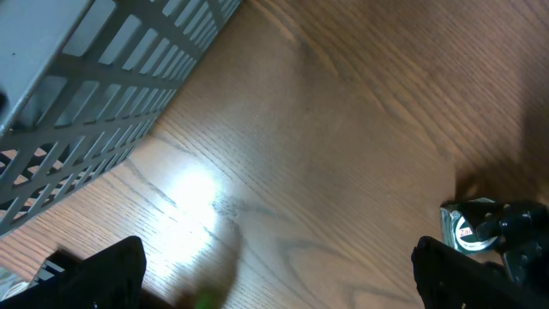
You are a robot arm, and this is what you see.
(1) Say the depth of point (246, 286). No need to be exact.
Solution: 38 centimeters.
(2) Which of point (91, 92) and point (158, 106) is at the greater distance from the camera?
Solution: Point (158, 106).
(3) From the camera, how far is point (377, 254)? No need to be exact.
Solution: 38 centimeters.
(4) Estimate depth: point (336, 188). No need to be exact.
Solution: 36 centimeters.
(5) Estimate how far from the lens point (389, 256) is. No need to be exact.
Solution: 38 centimeters.
